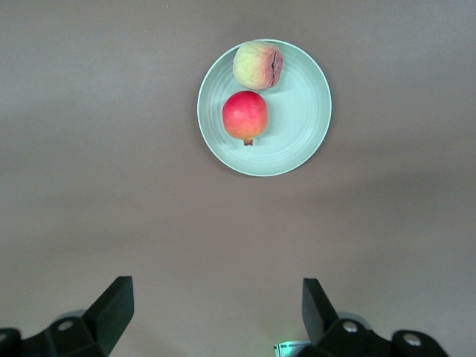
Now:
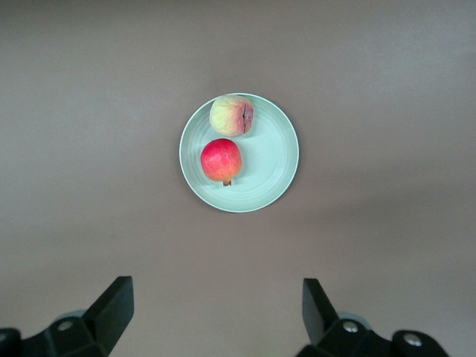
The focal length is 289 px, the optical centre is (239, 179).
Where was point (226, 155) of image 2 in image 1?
[250, 111]
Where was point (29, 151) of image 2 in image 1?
[31, 102]
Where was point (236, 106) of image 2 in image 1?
[265, 53]
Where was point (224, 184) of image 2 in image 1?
[246, 143]
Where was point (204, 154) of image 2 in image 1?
[225, 109]
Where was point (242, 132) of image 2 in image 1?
[270, 84]
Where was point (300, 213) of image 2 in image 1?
[326, 179]
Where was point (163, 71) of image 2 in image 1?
[180, 12]
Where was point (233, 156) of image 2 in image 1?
[258, 113]
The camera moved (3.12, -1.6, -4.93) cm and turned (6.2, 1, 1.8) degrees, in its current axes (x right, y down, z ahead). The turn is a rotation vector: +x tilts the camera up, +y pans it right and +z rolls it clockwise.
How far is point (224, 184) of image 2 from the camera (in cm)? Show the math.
In image 1: (246, 143)
Lens distortion: small
With the camera's turn undone = (246, 143) rotated by (-6.2, -1, -1.8) degrees = (240, 174)
Shift in x = 240 − 224 = 16 px
Pixels from centre = 240 − 239 = 1 px
Depth = (focal length × move right − pixels from centre × move ahead) / shift = (289 × 3.12 − 1 × (-4.93)) / 16 = (901.68 − (-4.93)) / 16 = 906.61 / 16 = 56.7 cm
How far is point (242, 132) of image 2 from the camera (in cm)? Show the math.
In image 1: (270, 84)
Lens distortion: small
With the camera's turn undone = (270, 84) rotated by (-6.2, -1, -1.8) degrees = (262, 117)
Shift in x = 262 − 242 = 20 px
Pixels from centre = 262 − 239 = 23 px
Depth = (focal length × move right − pixels from centre × move ahead) / shift = (289 × 3.12 − 23 × (-4.93)) / 20 = (901.68 − (-113.39)) / 20 = 1015.07 / 20 = 50.8 cm
